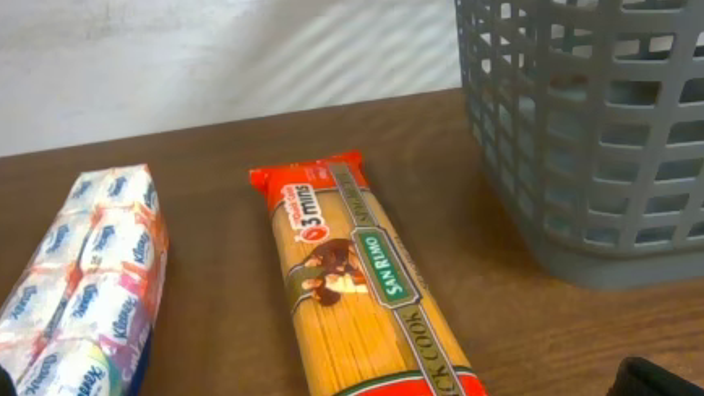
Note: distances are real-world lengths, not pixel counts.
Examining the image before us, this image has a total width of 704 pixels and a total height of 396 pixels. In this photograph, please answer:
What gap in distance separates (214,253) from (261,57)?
0.881 ft

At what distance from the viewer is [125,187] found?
35.8 cm

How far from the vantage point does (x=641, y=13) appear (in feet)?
0.72

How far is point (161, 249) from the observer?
0.36 metres

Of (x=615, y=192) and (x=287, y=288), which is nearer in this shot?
(x=615, y=192)

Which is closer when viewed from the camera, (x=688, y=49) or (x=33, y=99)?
(x=688, y=49)

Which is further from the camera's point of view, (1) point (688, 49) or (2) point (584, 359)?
(2) point (584, 359)

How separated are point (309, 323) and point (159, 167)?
12.20 inches

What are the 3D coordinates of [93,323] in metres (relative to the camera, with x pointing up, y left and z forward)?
(-0.065, 0.133, 0.267)

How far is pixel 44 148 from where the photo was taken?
599 millimetres

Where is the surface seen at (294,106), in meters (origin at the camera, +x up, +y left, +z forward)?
(0.108, 0.068, 0.622)

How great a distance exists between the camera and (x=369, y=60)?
61.0cm

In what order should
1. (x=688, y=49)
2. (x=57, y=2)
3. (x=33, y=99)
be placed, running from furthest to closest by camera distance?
1. (x=33, y=99)
2. (x=57, y=2)
3. (x=688, y=49)

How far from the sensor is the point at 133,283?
0.30 metres

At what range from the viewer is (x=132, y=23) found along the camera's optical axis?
54.8 cm

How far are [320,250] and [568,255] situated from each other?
0.521ft

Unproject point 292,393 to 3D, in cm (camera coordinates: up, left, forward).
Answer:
(-11.0, 3.3, 29.4)

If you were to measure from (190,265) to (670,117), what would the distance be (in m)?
0.32

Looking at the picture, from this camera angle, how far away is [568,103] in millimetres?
268

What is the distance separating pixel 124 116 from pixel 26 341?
392 mm

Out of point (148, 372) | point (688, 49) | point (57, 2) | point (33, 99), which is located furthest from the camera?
point (33, 99)

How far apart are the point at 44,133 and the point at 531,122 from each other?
53.6 centimetres

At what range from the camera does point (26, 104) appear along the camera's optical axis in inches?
22.46
